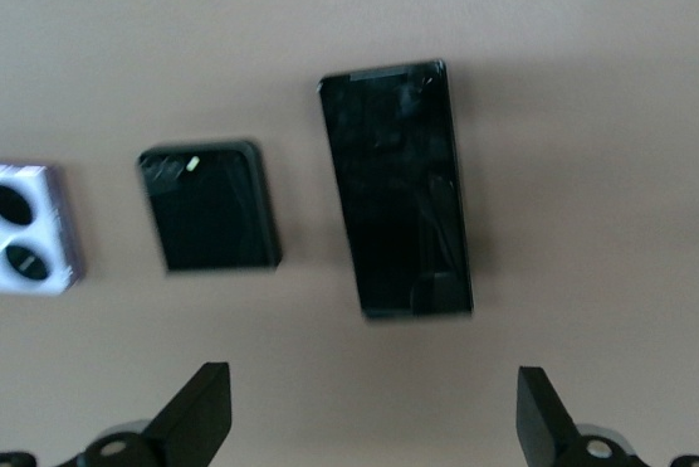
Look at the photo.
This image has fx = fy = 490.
What's the straight-line gap from fingertip to the slim black phone at (386, 116)?
Answer: About 14.6 cm.
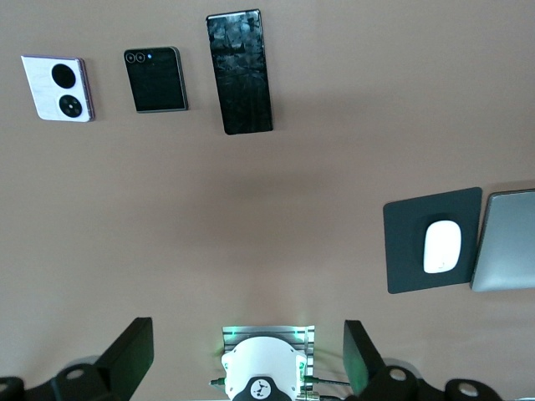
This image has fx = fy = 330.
What's the straight-line gap from fingertip to the phone at (235, 32)?
Answer: About 38.4 cm.
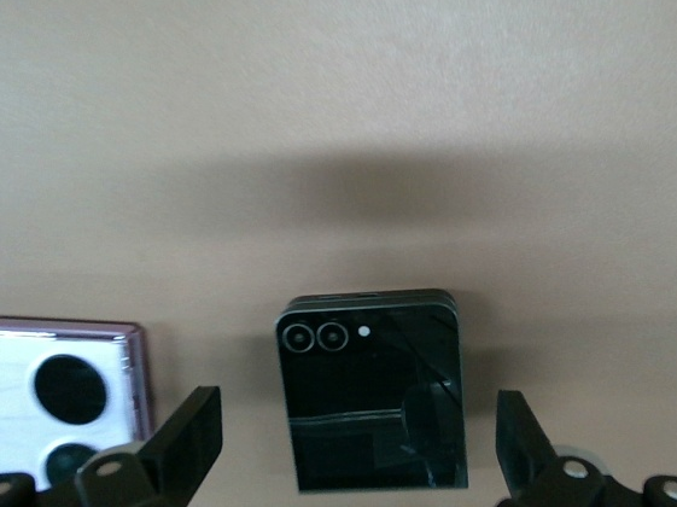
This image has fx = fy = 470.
What's the straight-line gap from fingertip to the phone at (371, 361)?
Answer: About 1.8 cm.
